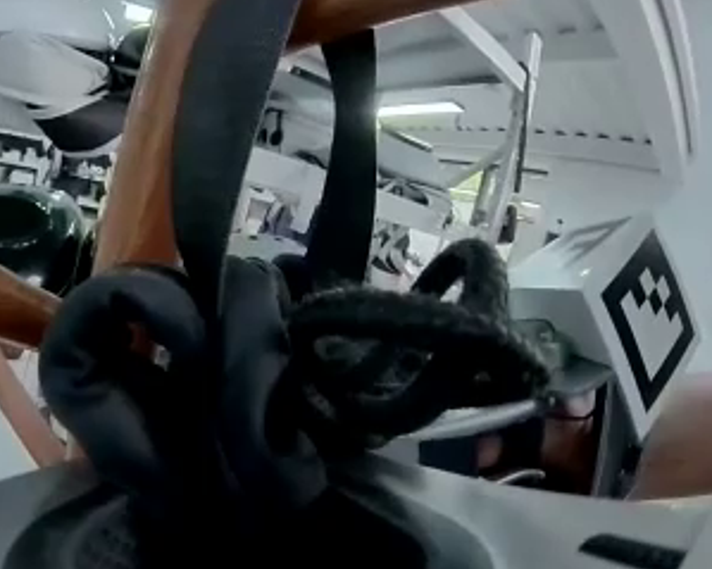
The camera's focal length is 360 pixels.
[request] Need depth of the spot at pixel (120, 448) from the camera. In centimeters, please.
[reply] The spot at pixel (120, 448) lies at roughly 6.6 cm from the camera.
[request] Need depth of the spot at pixel (310, 155) from the camera. In centimeters, please.
[reply] The spot at pixel (310, 155) lies at roughly 61.6 cm from the camera.
[request] Need depth of the spot at pixel (453, 1) from the camera. In centimeters, please.
[reply] The spot at pixel (453, 1) lies at roughly 8.5 cm from the camera.
[request] Need depth of the spot at pixel (548, 27) from the camera. In centimeters, please.
[reply] The spot at pixel (548, 27) lies at roughly 201.4 cm from the camera.
